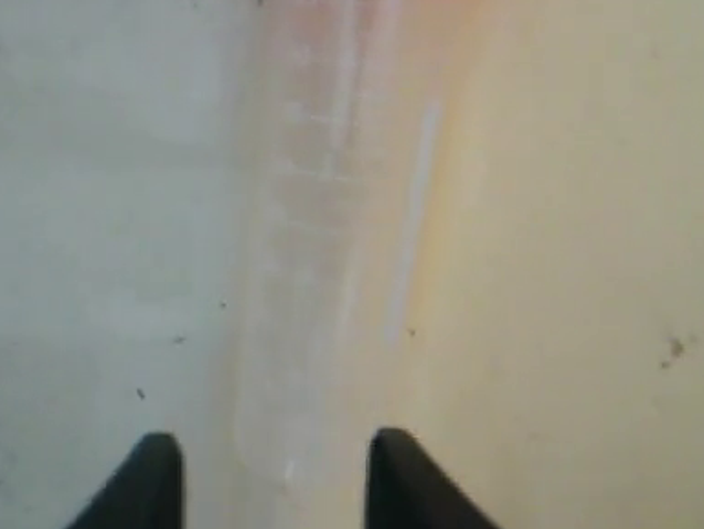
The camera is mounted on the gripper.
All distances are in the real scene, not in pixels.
(1) What's the distance between the point at (421,218) and the point at (456,352)? Round it.
Solution: 1 inch.
(2) Find which of the point at (421,218) and the point at (591,315) lies farther from the camera.
Solution: The point at (421,218).
(3) Say the depth of the point at (167,262). Round it.
Solution: 6 inches.
(4) Which object lies further away from the lens, the point at (205,502) or the point at (531,345)?
Solution: The point at (205,502).
(5) Tell me how far into the scene the point at (456,352) sits, measured from the camera. Round it.
Solution: 6 inches.
(6) Estimate how far from the lens the point at (57,458) is. Round it.
Solution: 6 inches.
